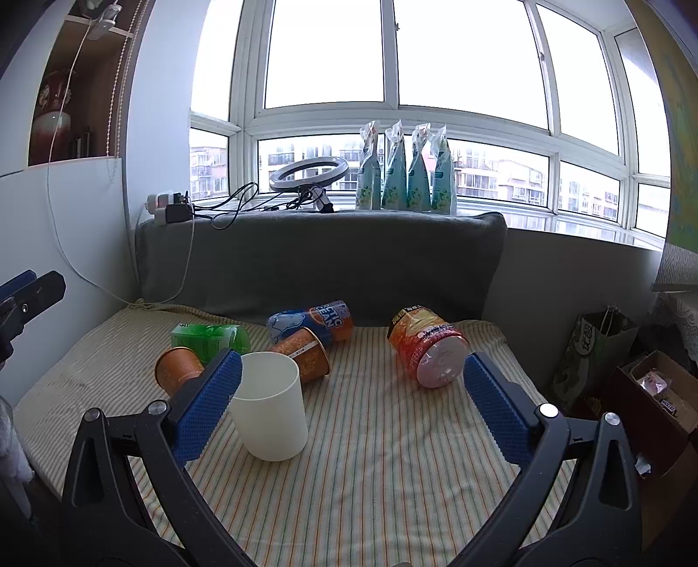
* **d_depth(pixel (364, 293), pixel (254, 414)):** 31.5 centimetres.
* **distance from camera to pixel (258, 296):** 51.9 centimetres.
* **camera range to pixel (186, 401):** 6.8 centimetres.
* **which nearer pixel (171, 213) or pixel (220, 99):** Pixel (171, 213).
* **3D dist pixel (364, 293) to pixel (254, 414):** 34.1 centimetres.
* **pixel (137, 153) observed depth:** 50.5 centimetres.
* **measured distance pixel (137, 153) to pixel (258, 296):** 54.8 centimetres.
